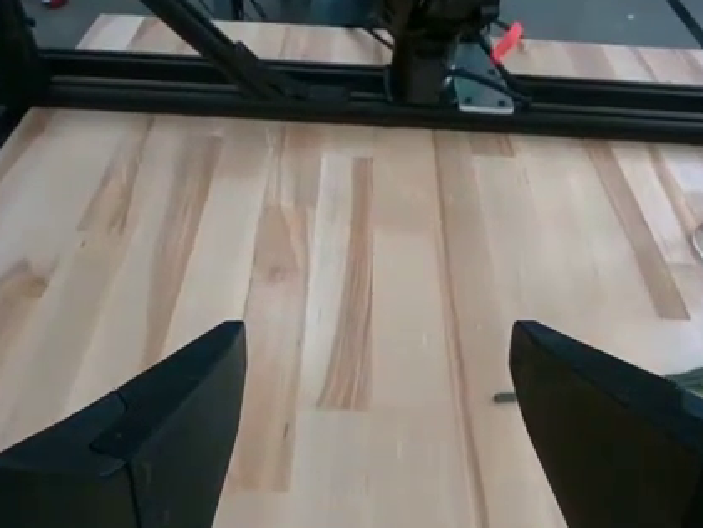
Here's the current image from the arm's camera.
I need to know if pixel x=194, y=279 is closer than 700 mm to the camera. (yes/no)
Yes
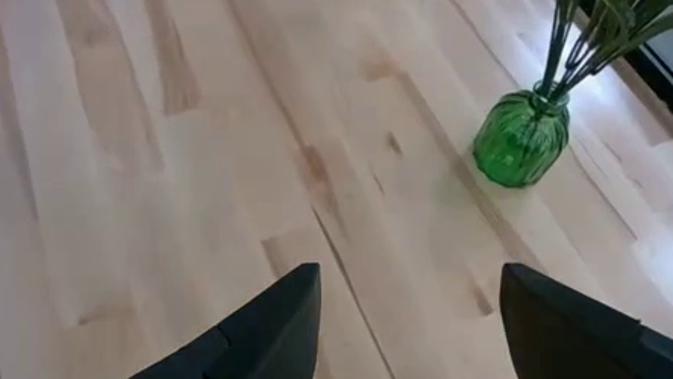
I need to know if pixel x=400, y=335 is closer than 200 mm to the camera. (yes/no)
No
